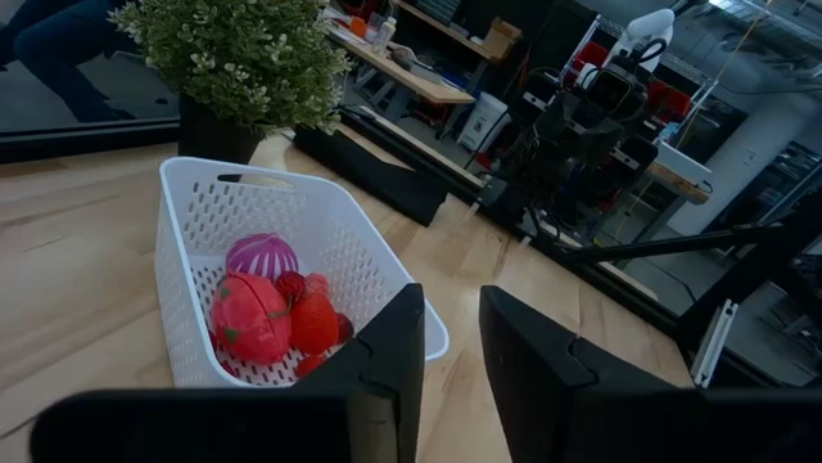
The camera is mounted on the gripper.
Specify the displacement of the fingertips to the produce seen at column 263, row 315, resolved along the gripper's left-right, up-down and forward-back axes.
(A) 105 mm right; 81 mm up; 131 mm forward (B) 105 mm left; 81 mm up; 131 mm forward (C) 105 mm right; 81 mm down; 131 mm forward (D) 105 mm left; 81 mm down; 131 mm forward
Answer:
(D)
